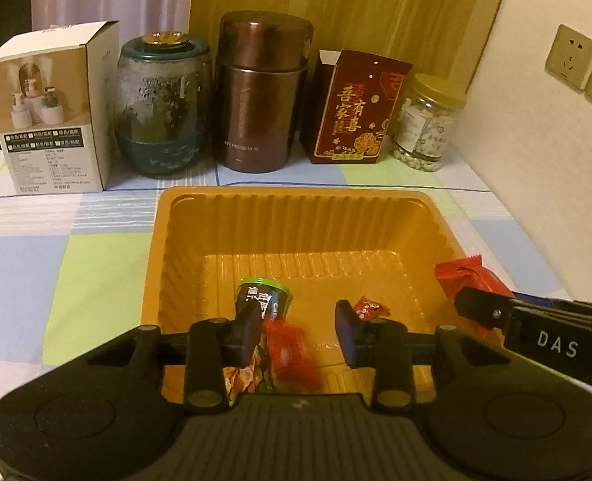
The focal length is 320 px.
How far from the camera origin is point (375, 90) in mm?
374

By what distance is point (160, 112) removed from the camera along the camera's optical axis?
0.997 ft

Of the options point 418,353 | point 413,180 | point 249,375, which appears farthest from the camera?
point 413,180

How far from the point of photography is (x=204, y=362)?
7.6 cm

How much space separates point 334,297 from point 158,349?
0.746ft

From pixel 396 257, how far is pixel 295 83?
9.12 inches

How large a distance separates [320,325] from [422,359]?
0.188 m

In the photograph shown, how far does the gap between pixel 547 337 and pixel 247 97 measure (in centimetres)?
35.1

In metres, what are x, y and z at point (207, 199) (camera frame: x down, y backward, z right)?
(-0.035, -0.274, -0.078)

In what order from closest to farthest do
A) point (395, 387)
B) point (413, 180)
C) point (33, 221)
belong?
point (395, 387)
point (33, 221)
point (413, 180)

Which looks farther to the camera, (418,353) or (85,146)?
(85,146)

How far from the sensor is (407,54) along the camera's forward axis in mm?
434

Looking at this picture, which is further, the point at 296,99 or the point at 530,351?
the point at 296,99

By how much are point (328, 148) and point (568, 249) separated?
0.400 metres

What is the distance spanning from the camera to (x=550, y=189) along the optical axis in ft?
1.255

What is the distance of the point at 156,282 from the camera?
0.667 feet

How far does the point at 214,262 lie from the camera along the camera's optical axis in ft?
0.990

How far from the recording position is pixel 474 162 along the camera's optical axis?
1.756 feet

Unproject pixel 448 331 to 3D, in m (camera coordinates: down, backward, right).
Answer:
(0.028, -0.089, 0.047)

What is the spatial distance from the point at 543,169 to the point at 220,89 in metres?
0.486

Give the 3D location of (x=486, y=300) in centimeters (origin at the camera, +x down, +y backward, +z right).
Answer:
(3.4, -15.5, 10.5)

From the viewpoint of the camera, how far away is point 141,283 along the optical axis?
269 millimetres

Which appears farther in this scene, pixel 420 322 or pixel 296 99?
pixel 296 99
